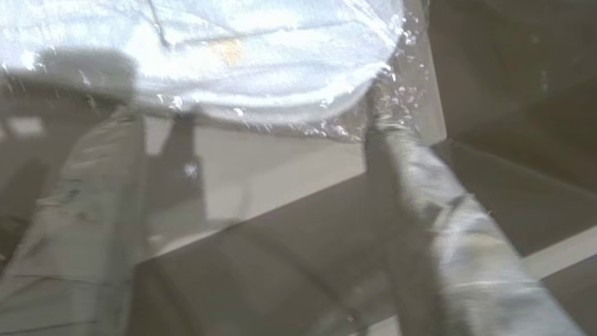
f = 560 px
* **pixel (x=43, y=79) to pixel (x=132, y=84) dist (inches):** 2
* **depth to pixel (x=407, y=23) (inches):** 15
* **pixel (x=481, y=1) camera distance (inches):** 13
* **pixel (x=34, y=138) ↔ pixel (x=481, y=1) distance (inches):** 11
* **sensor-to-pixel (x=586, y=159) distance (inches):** 12
